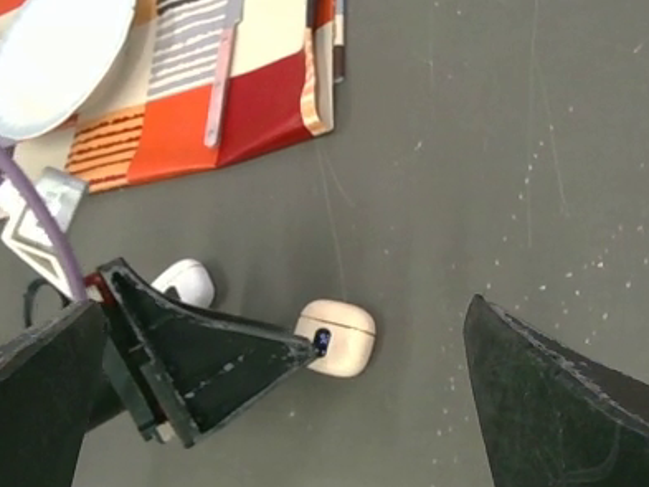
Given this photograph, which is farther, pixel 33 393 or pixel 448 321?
pixel 448 321

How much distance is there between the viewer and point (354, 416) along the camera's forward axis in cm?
40.2

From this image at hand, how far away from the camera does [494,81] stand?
43.2cm

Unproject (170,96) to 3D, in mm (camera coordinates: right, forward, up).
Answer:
(-138, 574, 132)

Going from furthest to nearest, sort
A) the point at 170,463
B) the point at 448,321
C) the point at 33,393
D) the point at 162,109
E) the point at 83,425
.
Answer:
the point at 162,109, the point at 170,463, the point at 448,321, the point at 83,425, the point at 33,393

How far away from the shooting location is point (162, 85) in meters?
0.586

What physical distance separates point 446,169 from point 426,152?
0.065 ft

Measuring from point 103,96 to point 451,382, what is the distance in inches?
17.22

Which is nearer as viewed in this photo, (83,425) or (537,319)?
(83,425)

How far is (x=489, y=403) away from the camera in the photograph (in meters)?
0.134

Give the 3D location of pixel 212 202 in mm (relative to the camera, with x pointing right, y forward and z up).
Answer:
(-90, 514, 33)

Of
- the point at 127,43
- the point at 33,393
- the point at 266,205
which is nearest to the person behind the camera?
the point at 33,393

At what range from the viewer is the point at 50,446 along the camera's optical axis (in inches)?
4.55

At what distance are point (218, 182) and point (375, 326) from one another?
0.612 feet

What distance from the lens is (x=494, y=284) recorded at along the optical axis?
38.9 centimetres

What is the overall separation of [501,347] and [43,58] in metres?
0.666

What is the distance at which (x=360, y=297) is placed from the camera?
0.427 metres

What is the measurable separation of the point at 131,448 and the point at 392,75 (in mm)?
334

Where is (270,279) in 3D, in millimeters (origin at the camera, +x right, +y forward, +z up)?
(-39, 464, -26)

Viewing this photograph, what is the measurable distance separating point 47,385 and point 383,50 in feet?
1.377

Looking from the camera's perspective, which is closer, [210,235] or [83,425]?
[83,425]

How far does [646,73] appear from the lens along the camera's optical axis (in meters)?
0.387

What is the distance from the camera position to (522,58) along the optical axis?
429 mm
